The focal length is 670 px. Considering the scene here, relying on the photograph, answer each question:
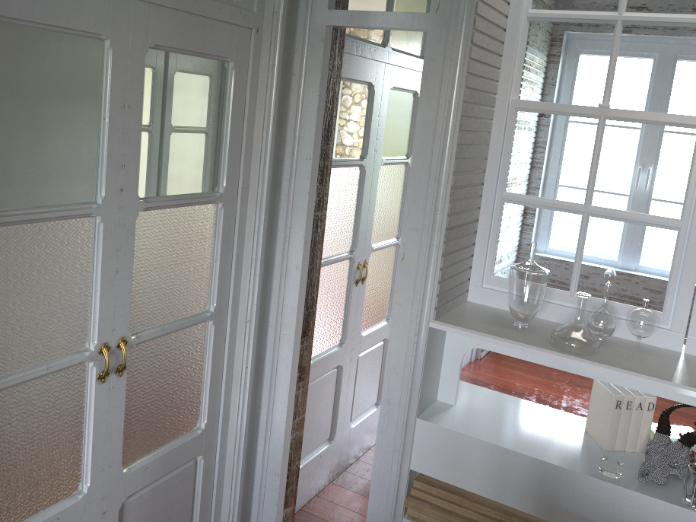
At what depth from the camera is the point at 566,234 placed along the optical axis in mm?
2337

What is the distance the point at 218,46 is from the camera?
6.76 ft

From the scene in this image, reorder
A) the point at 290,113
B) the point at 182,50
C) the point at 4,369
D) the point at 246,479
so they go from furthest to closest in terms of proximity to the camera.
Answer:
the point at 246,479 > the point at 290,113 > the point at 182,50 > the point at 4,369

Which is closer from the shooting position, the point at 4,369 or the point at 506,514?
the point at 4,369

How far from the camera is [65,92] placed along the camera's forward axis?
1.64m

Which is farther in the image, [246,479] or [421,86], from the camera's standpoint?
[246,479]

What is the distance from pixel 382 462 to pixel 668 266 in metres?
1.17

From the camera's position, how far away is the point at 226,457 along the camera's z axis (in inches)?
101

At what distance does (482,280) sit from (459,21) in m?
0.94

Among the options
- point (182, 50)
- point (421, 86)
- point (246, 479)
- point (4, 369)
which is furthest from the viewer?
point (246, 479)

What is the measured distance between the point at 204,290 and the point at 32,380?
66 centimetres

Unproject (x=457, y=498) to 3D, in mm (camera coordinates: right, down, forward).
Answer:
(368, 793, 2311)

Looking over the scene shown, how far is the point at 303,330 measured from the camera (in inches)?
105

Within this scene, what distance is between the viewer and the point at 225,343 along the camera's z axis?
7.97 feet

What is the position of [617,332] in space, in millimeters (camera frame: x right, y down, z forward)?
(905, 240, 2280)

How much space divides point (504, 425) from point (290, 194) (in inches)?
43.2

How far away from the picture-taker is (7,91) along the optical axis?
4.95 ft

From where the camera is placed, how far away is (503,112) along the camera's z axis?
2.35 m

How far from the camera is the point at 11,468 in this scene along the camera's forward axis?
1.75 meters

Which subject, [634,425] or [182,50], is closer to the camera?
[182,50]

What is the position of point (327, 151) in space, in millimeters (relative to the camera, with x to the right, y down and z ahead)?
(-78, -416, 2545)

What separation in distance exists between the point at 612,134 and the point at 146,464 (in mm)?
1858

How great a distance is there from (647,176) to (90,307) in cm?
176
